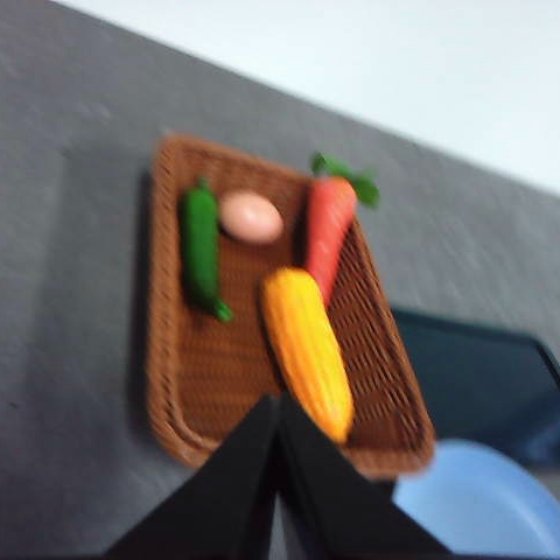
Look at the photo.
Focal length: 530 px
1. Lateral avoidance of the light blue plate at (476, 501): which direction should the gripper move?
left
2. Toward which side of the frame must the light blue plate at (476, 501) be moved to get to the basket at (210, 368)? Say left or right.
left
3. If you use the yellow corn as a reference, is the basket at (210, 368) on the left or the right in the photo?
left
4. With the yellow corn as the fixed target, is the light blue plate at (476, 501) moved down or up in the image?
up
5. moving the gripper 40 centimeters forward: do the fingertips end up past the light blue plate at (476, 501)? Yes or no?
yes
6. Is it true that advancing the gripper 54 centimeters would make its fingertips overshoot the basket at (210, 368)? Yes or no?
yes
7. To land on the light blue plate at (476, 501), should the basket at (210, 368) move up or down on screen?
down
